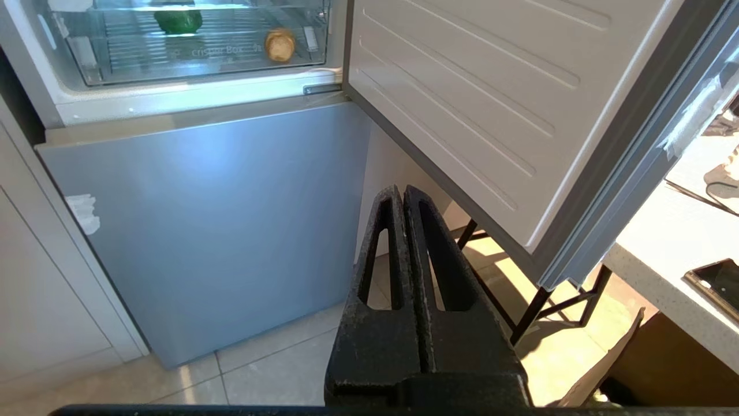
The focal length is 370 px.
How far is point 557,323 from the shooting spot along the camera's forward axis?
1447 mm

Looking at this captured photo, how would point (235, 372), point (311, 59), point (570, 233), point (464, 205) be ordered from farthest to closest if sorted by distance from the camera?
point (235, 372), point (311, 59), point (464, 205), point (570, 233)

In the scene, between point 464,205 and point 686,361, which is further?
point 686,361

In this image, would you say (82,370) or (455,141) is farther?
(82,370)

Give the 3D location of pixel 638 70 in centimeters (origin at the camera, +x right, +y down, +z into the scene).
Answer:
(22.6, -11.6, 31.4)

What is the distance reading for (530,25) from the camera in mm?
385

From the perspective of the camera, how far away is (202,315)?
1.043 m

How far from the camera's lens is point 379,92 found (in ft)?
2.284

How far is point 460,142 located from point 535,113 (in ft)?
0.435

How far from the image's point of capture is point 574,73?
0.359 meters

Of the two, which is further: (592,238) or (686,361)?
(686,361)

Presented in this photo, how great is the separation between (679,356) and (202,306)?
4.219 ft

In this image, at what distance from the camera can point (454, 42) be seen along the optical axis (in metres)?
0.485

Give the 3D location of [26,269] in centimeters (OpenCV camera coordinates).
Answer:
(-74.2, 13.5, 81.0)

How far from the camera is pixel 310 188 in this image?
3.084 feet

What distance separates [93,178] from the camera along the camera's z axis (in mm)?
667

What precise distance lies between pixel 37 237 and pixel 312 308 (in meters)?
0.778

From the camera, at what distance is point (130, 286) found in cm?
85.8

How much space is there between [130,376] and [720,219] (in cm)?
144.6

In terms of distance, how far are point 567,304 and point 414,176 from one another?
2.242 ft

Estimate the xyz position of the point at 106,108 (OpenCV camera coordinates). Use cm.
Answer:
(-47.2, -17.6, 67.0)

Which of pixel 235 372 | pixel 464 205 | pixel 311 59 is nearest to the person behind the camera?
pixel 464 205

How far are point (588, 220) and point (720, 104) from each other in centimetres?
14.6
